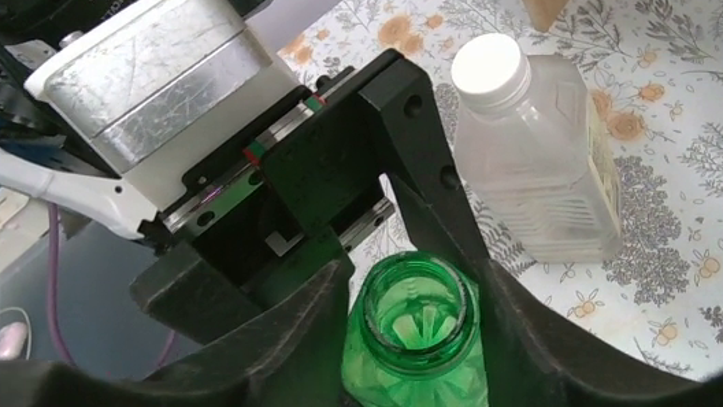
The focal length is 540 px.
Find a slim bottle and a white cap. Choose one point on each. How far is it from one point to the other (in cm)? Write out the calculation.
Slim bottle: pixel (531, 148), depth ≈ 29.7 cm
White cap: pixel (489, 69), depth ≈ 27.6 cm
Gap across the image ≈ 4.7 cm
Depth gap = 29.7 - 27.6 = 2.1 cm
Straight-line distance = sqrt(gap across the image^2 + depth gap^2) = sqrt(4.7^2 + 2.1^2) = 5.1 cm
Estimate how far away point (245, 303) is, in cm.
16.8
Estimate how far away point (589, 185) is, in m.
0.33
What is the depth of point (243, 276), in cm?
19.5
